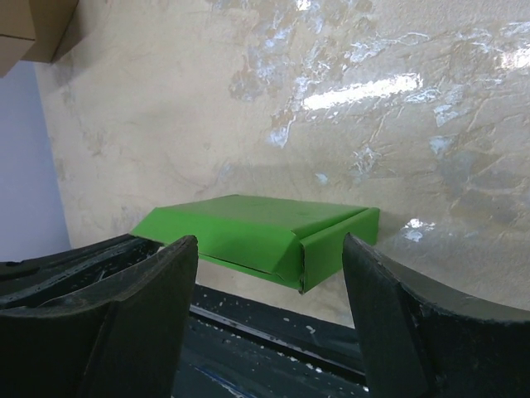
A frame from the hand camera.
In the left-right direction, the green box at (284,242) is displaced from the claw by 0.7 cm to the right.
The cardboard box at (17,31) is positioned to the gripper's left.
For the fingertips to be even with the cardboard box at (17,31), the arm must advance 28.6 cm.
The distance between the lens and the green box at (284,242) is 14.2 cm.
